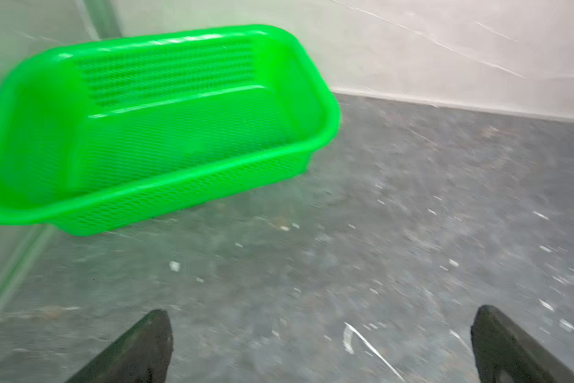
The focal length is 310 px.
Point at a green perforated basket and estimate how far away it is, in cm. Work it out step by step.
Position in the image: (131, 128)
Edges: (121, 39), (169, 211)
Size in pixels = sqrt((169 - 121)^2 + (211 - 39)^2) = 179 px
Physical size ≈ 24.0 cm
Distance = focal length * physical size / size in pixels = 310 * 24.0 / 179 = 41.6 cm
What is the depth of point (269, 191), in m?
0.42
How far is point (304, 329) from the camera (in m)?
0.32
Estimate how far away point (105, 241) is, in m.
0.35
